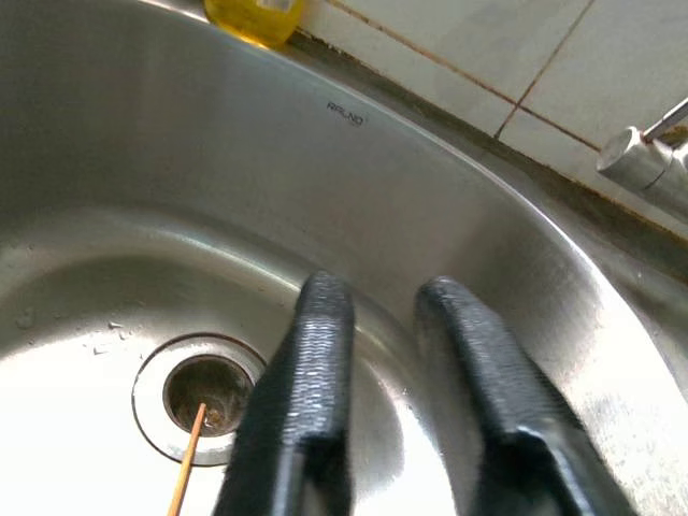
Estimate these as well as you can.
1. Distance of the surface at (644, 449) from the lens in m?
0.208 metres
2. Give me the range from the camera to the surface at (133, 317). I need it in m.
0.333 metres
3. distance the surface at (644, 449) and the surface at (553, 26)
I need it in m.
0.266 metres
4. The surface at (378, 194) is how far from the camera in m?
0.332 metres
